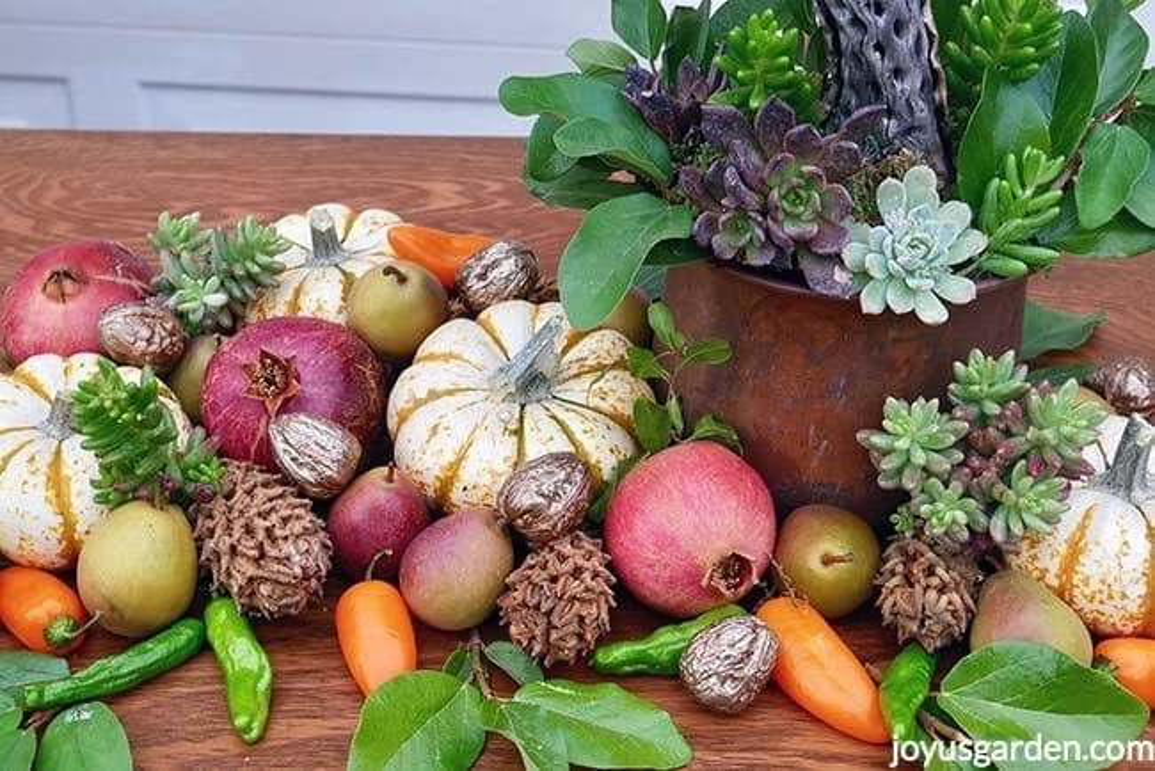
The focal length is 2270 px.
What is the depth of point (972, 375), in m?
0.900
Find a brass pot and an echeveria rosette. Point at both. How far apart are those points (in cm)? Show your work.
Brass pot: at (823, 373), depth ≈ 93.3 cm
Echeveria rosette: at (773, 183), depth ≈ 89.2 cm
Offset across the image ≈ 7.8 cm
Depth offset = 93.3 - 89.2 = 4.1 cm
Total distance = √(offset across the image² + depth offset²) = √(7.8² + 4.1²) = 8.8 cm
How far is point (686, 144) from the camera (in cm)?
94.9
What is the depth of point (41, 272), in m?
1.062
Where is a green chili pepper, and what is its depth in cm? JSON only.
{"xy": [121, 668], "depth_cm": 90.6}
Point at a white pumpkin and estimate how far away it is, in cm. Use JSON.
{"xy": [510, 400], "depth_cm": 99.4}
